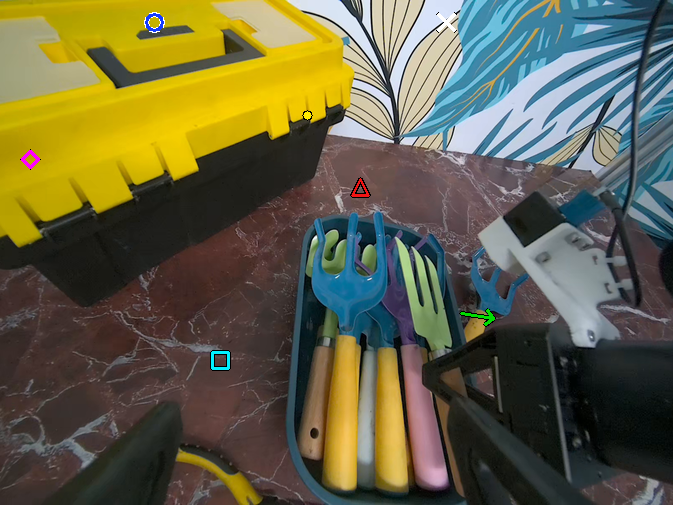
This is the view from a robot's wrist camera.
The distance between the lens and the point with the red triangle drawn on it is 465 millimeters.
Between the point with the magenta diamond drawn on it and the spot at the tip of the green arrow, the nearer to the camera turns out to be the point with the magenta diamond drawn on it.
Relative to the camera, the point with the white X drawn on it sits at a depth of 425 millimeters.
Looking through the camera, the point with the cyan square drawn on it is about 270 millimeters away.
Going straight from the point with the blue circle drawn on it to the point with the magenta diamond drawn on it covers 163 millimeters.
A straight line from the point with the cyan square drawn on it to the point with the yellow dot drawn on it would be 248 millimeters long.
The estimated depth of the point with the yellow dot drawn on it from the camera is 290 millimeters.
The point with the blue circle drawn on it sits 234 millimeters from the camera.
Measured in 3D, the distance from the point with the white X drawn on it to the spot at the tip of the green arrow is 400 millimeters.
